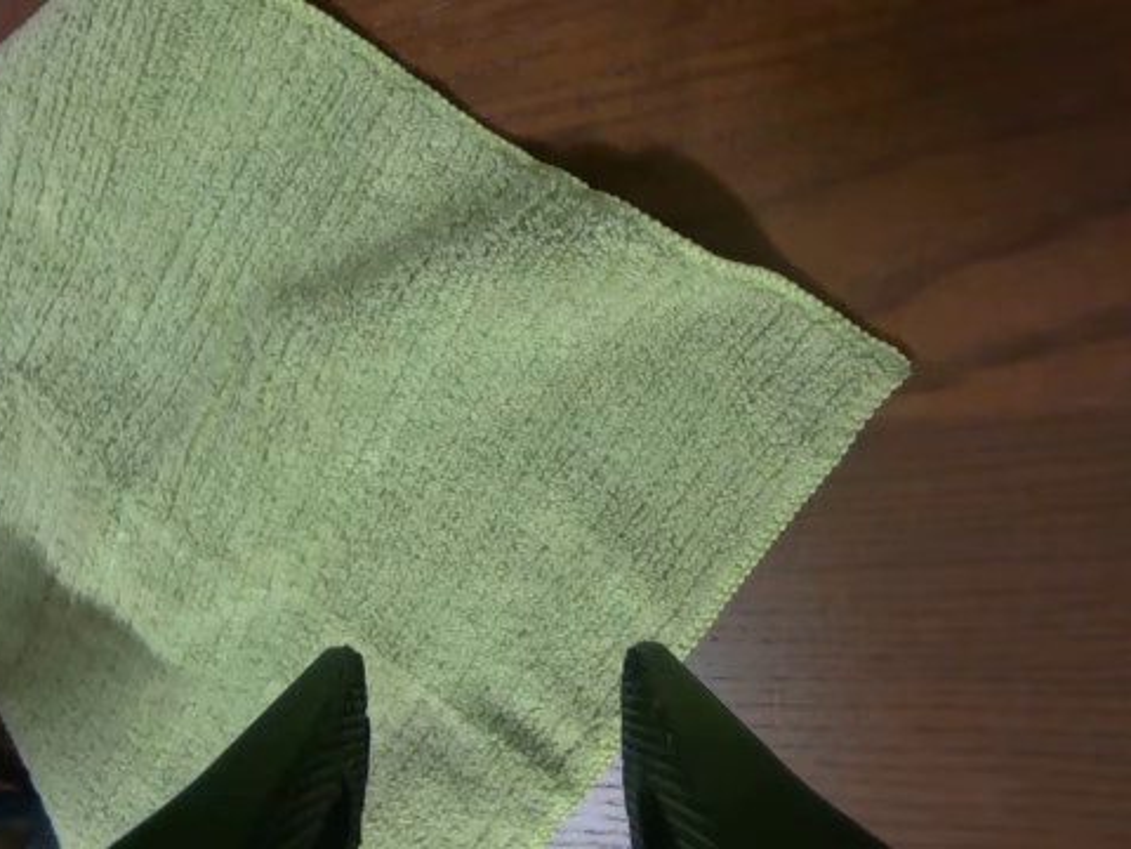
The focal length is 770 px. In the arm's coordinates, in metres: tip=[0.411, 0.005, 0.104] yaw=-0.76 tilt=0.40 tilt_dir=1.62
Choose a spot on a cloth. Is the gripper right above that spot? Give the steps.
Cloth: pixel (328, 390)
Going straight down, the gripper lands at: (612, 488)
Gap right in the picture ≈ -0.083 m
Gap up in the picture ≈ 0.023 m
Picture right, in the arm's axes = (cos(yaw), sin(yaw)) = (cos(-0.76), sin(-0.76)) = (0.725, -0.689)
Picture up, in the arm's axes = (-sin(yaw), cos(yaw)) = (0.689, 0.725)
Move = gap right × picture right + gap up × picture up = -0.083 × (0.725, -0.689) + 0.023 × (0.689, 0.725) = (-0.044, 0.074) m
Target = tip + move = (0.411, 0.005) + (-0.044, 0.074) = (0.367, 0.079) m
Distance to move = √((-0.044)² + 0.074²) = 0.086 m
Lined up (within 0.02 m)? 0.086 ≥ 0.02, so no
